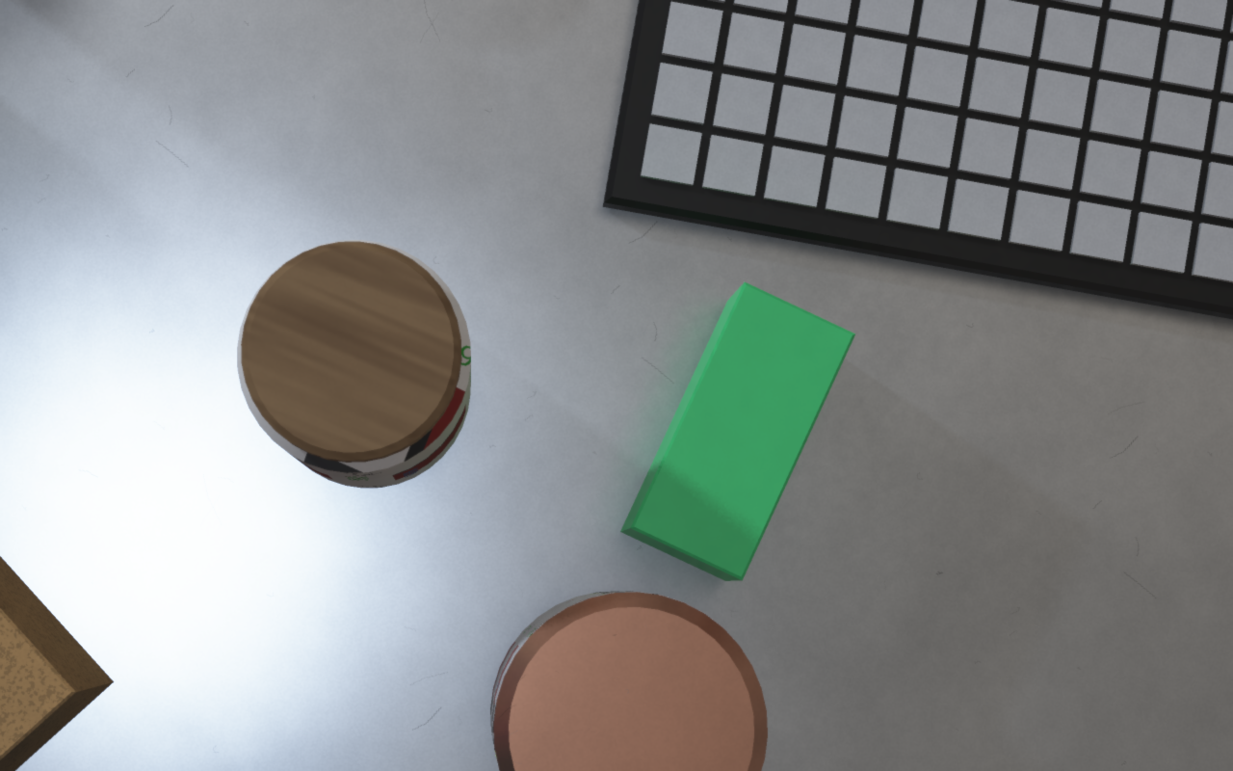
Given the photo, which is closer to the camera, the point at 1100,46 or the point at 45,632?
the point at 45,632

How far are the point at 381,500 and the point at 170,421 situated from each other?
69 mm

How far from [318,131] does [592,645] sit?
20.6 centimetres

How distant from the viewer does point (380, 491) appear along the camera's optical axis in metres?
0.915

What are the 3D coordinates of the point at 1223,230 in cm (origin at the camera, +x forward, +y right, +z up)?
(91.6, 18.5, 4.7)

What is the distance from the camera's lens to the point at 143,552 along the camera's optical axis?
2.986 ft

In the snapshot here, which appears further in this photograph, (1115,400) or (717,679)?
(1115,400)

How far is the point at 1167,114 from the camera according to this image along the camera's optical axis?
3.010ft

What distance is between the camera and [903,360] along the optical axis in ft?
3.037

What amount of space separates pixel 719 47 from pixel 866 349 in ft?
0.338

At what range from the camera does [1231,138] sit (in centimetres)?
91.8

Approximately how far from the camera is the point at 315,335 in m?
0.769

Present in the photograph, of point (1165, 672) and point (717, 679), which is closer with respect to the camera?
point (717, 679)

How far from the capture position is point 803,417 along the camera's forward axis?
0.864 m

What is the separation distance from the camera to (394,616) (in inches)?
35.93

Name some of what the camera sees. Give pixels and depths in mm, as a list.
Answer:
- jar (356, 362): 769 mm

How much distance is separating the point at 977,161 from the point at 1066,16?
5.3 centimetres

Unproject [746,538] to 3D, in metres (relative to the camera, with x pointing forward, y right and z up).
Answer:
(0.860, 0.037, -0.044)
